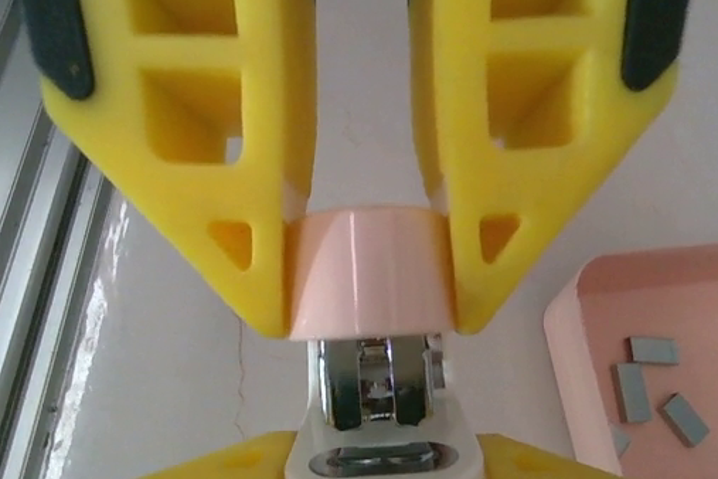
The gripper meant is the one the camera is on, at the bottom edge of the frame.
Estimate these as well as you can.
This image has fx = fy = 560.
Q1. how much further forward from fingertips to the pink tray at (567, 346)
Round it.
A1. Looks like 0.13 m.

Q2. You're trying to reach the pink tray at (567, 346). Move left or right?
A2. Right, as far as I can tell.

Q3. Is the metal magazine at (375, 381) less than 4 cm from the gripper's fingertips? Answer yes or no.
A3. yes

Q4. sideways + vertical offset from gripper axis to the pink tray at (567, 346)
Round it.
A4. It's 0.08 m right and 0.07 m down.

